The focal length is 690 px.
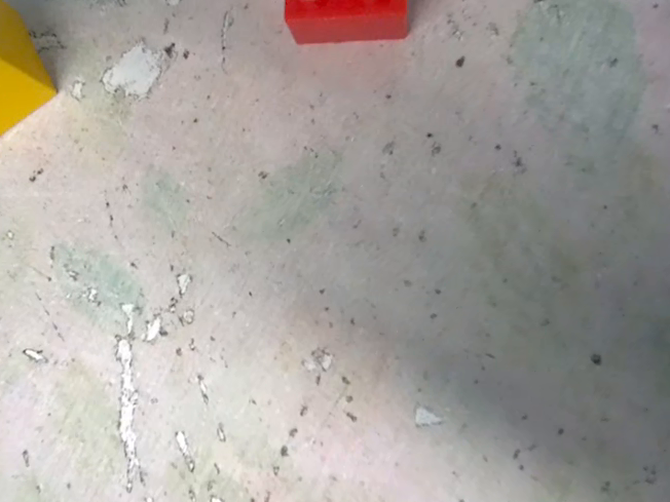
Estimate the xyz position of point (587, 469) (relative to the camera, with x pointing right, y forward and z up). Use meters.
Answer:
(0.060, 0.193, -0.051)

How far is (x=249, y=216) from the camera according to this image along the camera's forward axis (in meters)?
0.203

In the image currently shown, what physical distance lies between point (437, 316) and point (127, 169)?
9.9 centimetres

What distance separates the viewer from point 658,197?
19.3 cm

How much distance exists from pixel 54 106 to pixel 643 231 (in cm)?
17.0

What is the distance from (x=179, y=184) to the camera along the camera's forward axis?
0.673 feet

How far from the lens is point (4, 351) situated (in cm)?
20.9

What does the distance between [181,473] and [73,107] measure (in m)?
0.111

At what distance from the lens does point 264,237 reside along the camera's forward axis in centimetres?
20.2

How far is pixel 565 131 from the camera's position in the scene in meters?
0.196

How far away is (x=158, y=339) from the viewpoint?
204mm

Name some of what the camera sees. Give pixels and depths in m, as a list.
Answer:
- table (283,278): 0.201 m

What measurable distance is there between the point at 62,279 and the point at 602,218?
0.504 ft

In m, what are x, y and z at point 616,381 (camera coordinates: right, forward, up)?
(0.068, 0.193, -0.030)

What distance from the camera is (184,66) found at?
0.206 metres
